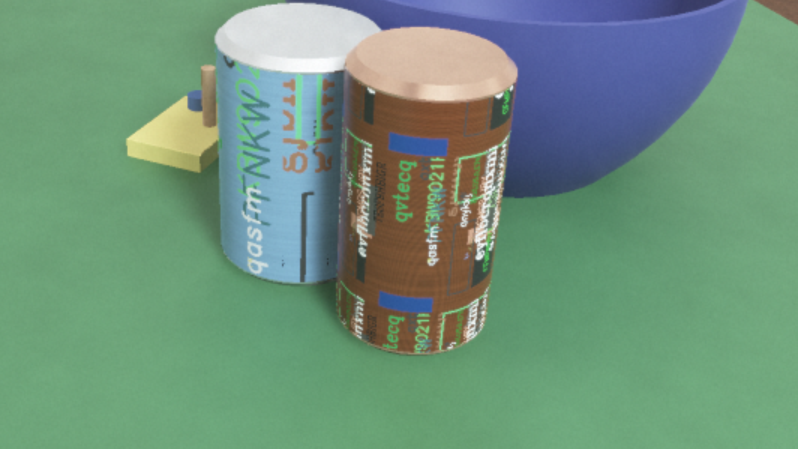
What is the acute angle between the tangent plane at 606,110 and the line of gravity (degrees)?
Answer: 15 degrees
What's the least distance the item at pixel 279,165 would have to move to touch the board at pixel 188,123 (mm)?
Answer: 53 millimeters
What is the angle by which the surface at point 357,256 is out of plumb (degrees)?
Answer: 0 degrees
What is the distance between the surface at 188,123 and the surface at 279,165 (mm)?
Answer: 164 millimeters
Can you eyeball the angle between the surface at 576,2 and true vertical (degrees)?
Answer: 24 degrees
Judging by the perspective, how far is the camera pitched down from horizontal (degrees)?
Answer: 31 degrees
